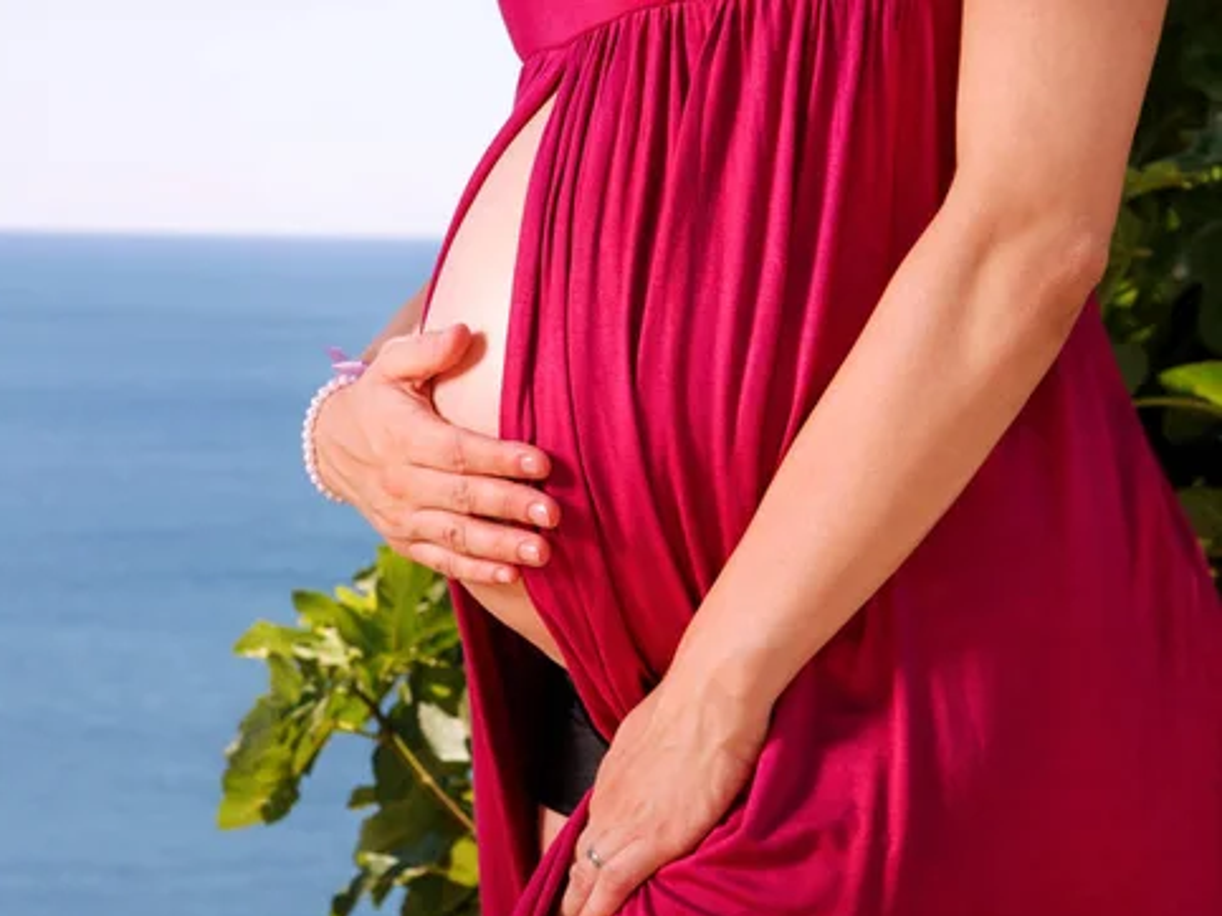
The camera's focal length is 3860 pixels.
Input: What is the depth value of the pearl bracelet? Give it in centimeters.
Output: 165 centimetres
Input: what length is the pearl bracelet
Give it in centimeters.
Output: 6 centimetres
